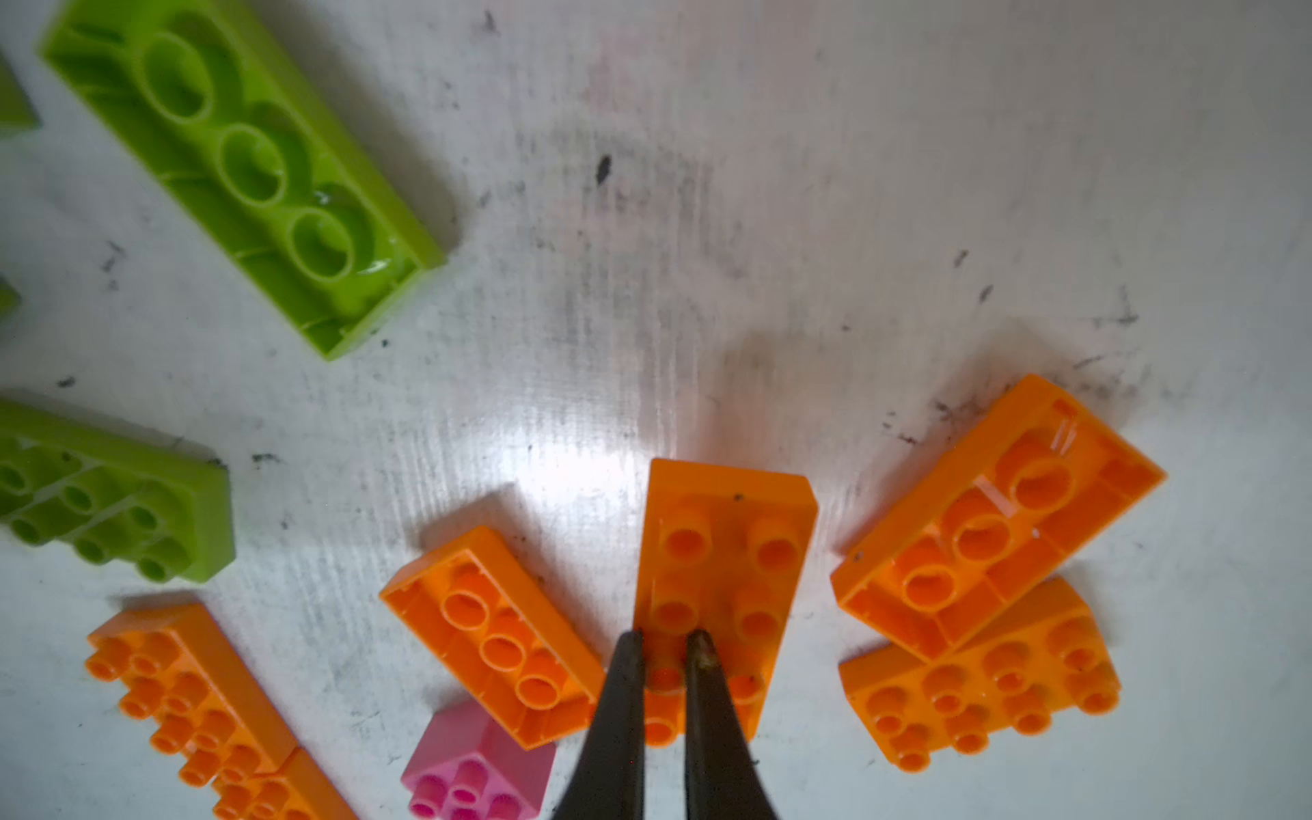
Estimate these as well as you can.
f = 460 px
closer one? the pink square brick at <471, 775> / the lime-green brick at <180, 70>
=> The lime-green brick, by the look of it.
